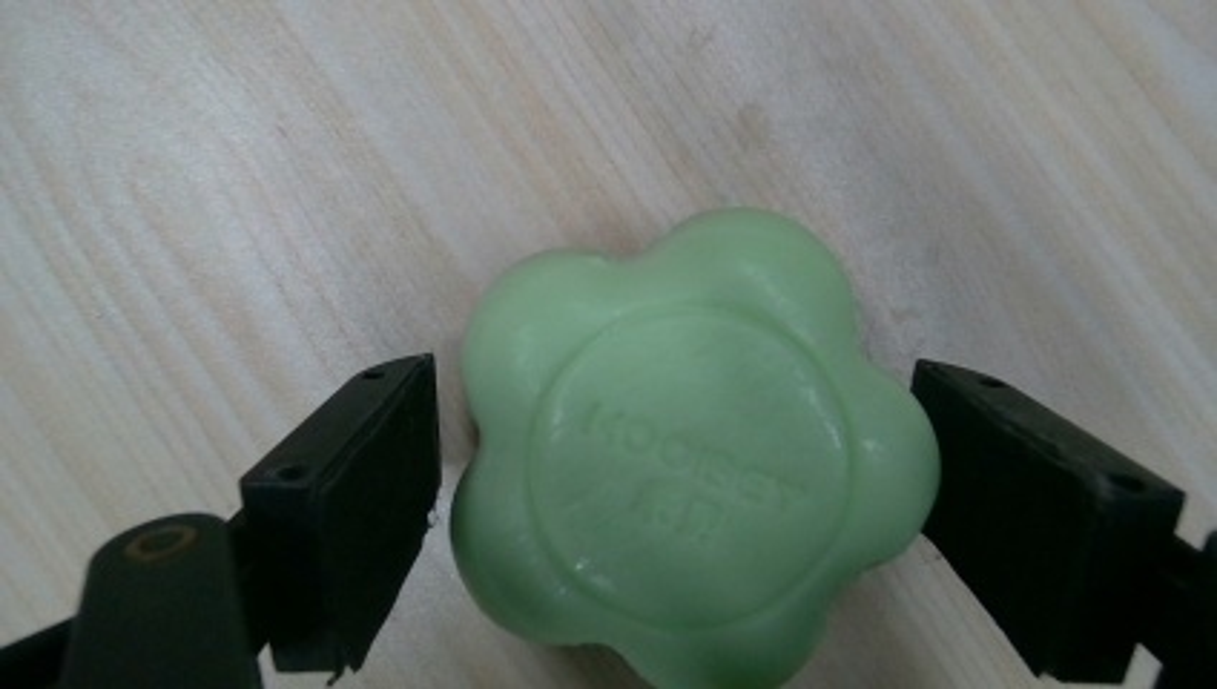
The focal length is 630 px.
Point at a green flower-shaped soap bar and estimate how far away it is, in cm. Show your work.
Position in the image: (704, 472)
Endpoints: (480, 449), (934, 449)
Apparent span = 934 − 480 = 454 px
Actual span ≈ 5.7 cm
Distance = focal length × actual span / apparent span = 630 × 5.7 / 454 = 7.9 cm
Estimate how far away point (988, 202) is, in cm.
10.8
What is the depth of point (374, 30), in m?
0.10
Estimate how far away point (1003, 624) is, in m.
0.07
